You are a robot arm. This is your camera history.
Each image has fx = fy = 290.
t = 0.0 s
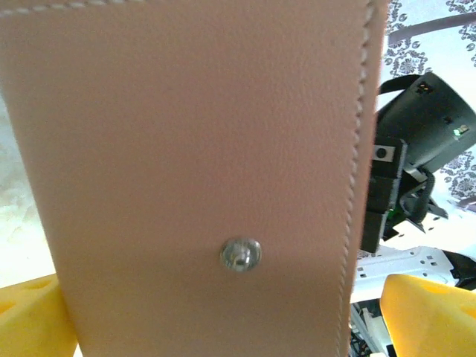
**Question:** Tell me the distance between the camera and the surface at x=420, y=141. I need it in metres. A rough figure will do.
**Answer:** 0.21m

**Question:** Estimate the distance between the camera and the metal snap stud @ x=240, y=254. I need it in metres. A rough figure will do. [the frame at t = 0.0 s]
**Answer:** 0.07m

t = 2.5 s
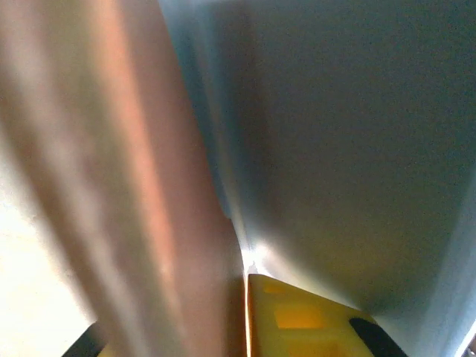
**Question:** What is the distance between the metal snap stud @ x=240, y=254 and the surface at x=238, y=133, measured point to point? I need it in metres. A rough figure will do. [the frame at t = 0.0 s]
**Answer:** 0.03m

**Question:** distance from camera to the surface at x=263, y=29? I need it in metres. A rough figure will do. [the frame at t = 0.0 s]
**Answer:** 0.06m

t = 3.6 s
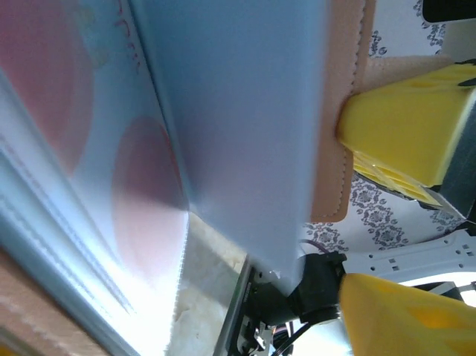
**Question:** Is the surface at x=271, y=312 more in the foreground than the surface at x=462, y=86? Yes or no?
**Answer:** no

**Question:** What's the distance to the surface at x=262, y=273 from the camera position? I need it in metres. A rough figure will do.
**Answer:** 0.52m

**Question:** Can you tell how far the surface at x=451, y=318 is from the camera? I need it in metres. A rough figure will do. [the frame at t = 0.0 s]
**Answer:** 0.07m

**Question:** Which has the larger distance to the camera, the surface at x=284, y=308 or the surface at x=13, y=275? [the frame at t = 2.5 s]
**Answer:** the surface at x=13, y=275

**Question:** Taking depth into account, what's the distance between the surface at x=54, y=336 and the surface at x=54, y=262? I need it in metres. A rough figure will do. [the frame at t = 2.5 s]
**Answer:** 0.05m

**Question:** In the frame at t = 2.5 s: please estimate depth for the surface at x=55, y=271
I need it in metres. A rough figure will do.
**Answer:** 0.19m

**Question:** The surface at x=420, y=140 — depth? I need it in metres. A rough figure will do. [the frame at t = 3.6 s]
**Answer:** 0.09m

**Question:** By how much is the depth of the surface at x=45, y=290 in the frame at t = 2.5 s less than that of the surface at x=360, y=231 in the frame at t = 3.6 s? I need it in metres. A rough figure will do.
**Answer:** 0.53m

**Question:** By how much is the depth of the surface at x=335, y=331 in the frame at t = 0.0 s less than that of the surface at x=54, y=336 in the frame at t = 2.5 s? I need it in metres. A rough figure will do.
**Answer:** 0.10m

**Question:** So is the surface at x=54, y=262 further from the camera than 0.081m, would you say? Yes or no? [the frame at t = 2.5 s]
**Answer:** yes

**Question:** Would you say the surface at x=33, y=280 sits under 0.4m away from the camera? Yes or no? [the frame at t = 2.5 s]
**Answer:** yes

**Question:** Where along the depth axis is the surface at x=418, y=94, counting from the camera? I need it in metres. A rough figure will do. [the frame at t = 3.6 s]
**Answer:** 0.09m

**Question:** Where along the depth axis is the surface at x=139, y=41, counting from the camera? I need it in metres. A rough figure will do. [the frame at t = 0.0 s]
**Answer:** 0.06m

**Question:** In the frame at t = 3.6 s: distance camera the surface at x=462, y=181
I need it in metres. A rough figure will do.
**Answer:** 0.10m

